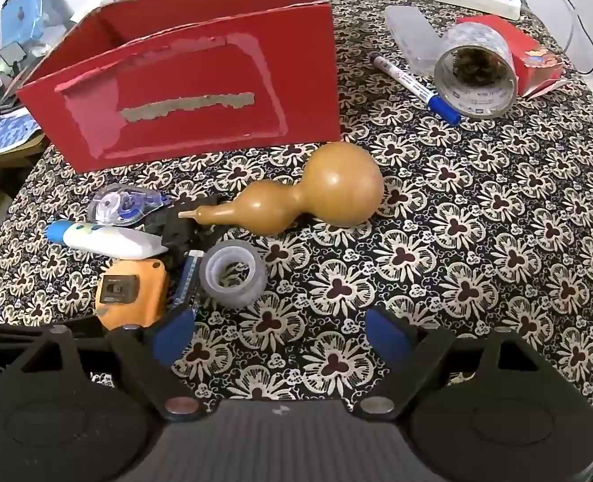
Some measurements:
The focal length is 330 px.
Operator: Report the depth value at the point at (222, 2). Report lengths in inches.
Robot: 12.2 in
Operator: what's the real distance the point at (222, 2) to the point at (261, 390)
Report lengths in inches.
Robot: 15.5 in
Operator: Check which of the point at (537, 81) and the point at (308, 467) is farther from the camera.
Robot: the point at (537, 81)
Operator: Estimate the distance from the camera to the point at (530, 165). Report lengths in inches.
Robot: 9.6 in
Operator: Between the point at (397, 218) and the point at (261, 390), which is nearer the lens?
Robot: the point at (261, 390)
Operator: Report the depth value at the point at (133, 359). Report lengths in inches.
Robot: 2.8 in
